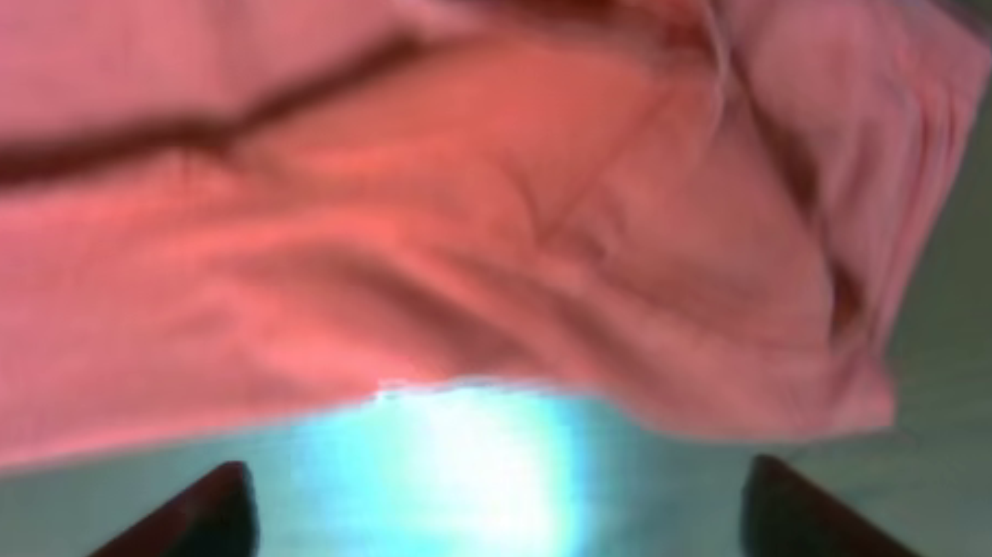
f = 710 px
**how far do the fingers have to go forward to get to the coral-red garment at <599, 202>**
That'd be 146 millimetres.

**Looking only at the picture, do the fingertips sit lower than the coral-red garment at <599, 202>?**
Yes.

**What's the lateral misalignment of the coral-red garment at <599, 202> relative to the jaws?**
For the coral-red garment at <599, 202>: 33 millimetres right.

